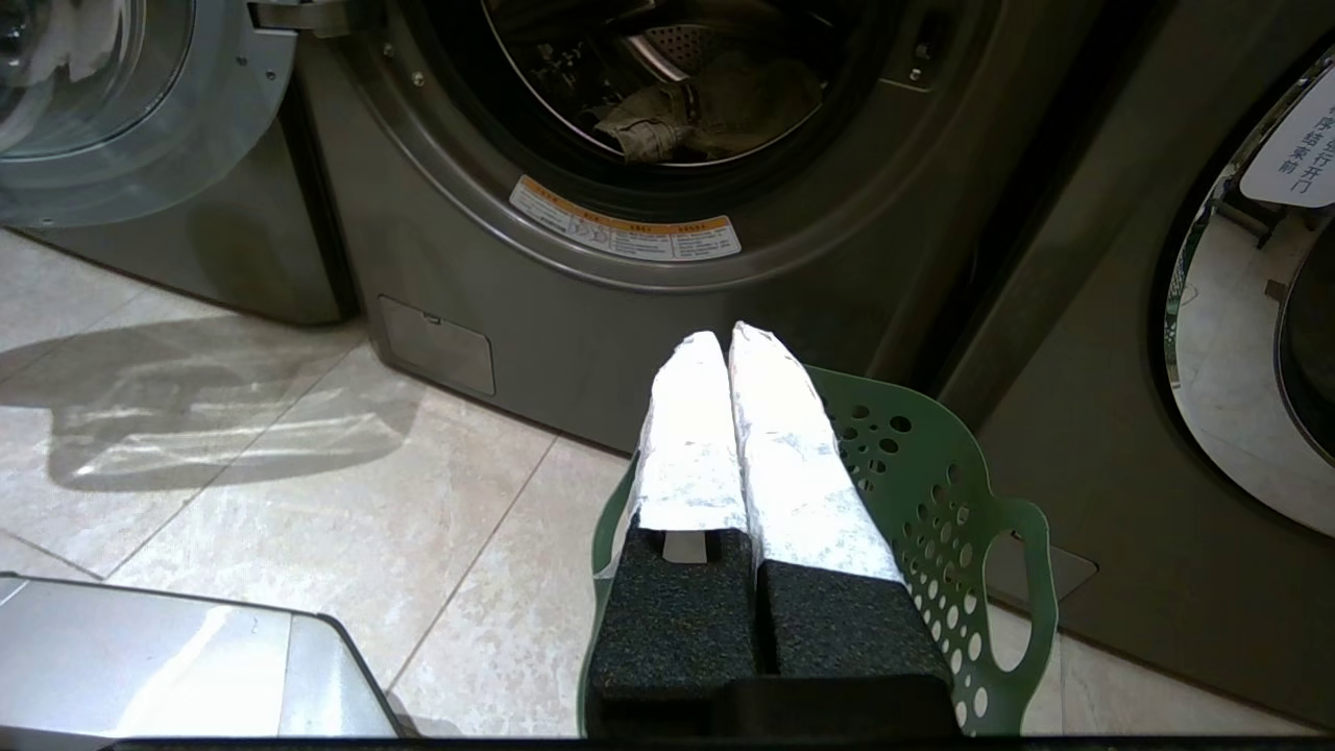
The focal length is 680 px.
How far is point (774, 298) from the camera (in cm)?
65.8
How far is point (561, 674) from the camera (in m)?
0.72
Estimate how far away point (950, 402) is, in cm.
67.6
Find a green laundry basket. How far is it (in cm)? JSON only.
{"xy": [911, 452], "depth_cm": 64.4}
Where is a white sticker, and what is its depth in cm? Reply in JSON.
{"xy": [693, 241], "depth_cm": 67.5}
